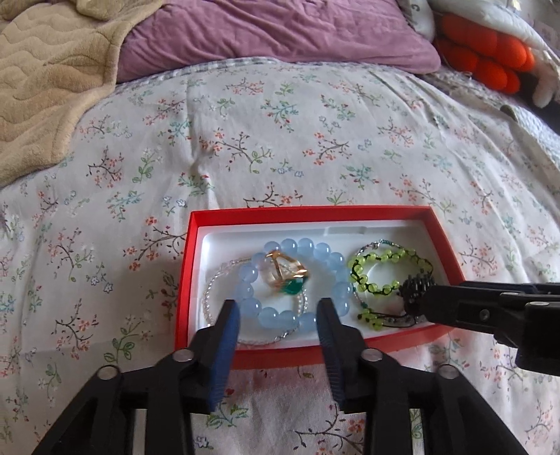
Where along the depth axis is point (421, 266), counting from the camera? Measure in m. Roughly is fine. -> I'd say 0.16 m.
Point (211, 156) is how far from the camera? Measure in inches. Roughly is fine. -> Approximately 11 in.
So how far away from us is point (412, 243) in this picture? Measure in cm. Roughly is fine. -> It's about 18 cm away.
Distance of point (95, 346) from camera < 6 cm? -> No.
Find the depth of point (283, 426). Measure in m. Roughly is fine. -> About 0.13 m from the camera.
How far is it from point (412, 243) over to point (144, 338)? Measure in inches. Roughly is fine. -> The distance is about 8 in.
